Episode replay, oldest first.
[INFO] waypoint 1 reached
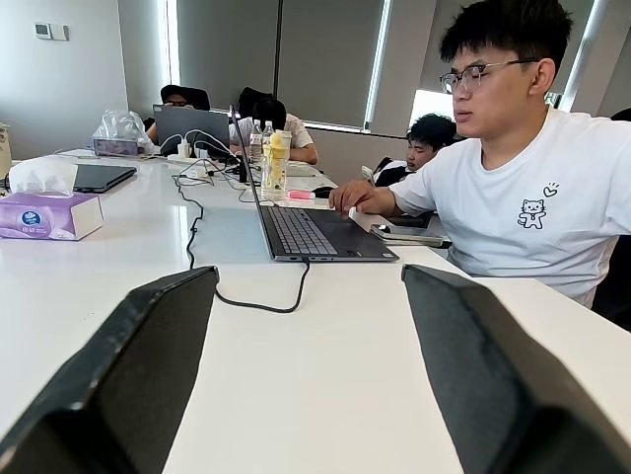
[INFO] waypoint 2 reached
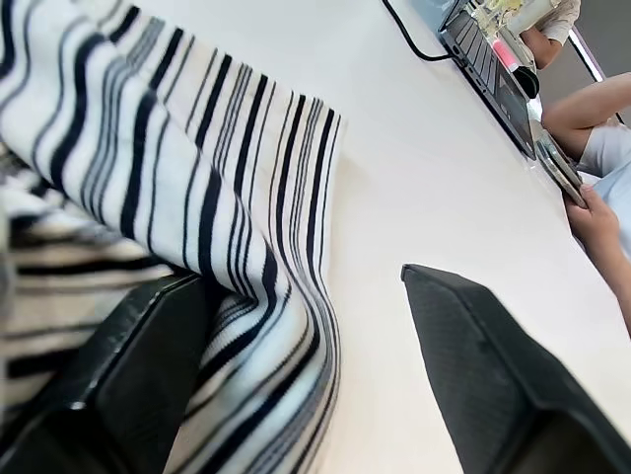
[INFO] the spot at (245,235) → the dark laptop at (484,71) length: 22 inches
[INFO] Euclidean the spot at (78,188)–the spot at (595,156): 40 inches
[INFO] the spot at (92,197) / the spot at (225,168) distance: 2 inches
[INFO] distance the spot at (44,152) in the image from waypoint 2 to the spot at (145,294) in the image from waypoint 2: 2 inches
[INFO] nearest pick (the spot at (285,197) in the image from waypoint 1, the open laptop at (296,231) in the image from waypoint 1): the open laptop at (296,231) in the image from waypoint 1
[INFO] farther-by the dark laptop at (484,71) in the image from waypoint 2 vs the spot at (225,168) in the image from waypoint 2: 14 inches
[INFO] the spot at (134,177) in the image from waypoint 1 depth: 37 inches
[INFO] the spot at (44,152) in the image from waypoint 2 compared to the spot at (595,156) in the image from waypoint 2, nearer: the spot at (44,152) in the image from waypoint 2
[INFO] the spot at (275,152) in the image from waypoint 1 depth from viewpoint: 35 inches
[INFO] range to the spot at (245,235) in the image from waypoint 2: 4 inches
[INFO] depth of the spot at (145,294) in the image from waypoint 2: 3 inches
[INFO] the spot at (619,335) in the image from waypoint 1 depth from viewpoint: 17 inches
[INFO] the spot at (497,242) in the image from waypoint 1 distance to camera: 27 inches
